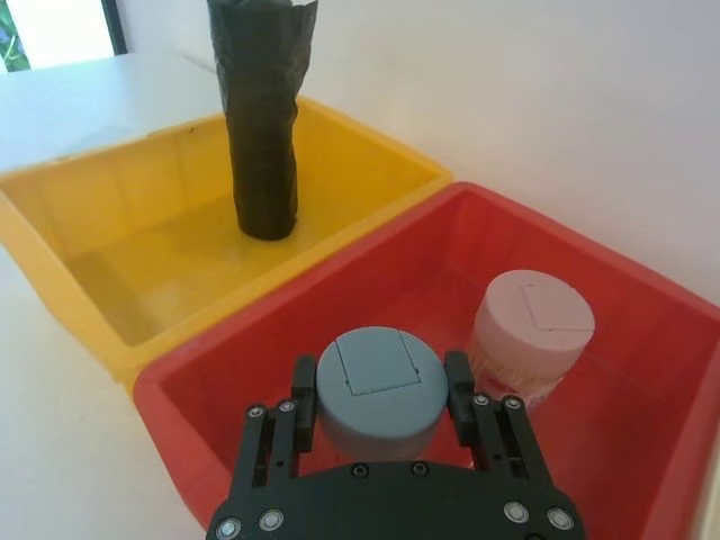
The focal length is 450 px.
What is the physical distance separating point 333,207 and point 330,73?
0.157 meters

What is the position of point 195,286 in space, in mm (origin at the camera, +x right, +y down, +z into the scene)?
(-112, 12, 301)

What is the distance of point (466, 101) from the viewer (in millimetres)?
358

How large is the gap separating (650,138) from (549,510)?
27.1cm

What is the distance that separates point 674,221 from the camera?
29.5cm

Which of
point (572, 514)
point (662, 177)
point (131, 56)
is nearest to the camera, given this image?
point (572, 514)

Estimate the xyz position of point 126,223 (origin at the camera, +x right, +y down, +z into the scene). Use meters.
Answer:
(-0.173, -0.034, 0.326)

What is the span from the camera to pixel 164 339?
0.187m

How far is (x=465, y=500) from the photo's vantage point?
0.102 meters

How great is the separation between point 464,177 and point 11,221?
32.5 cm

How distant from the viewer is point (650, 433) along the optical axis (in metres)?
0.247

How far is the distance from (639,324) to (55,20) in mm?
946

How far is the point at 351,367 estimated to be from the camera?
16.0 cm

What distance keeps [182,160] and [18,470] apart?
22.0cm

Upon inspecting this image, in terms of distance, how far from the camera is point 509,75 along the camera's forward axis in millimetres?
325

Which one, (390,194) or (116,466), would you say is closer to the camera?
(116,466)

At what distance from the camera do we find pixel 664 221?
299 mm

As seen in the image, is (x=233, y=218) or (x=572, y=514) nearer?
(x=572, y=514)

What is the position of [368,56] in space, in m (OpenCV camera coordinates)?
(0.007, -0.193, 0.402)

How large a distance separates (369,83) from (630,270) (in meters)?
0.281

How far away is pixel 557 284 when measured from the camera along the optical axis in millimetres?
215

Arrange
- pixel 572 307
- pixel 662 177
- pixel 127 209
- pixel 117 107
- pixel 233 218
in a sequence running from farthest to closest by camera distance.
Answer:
pixel 117 107 > pixel 233 218 > pixel 127 209 > pixel 662 177 > pixel 572 307

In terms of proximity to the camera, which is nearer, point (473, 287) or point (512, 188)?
point (473, 287)
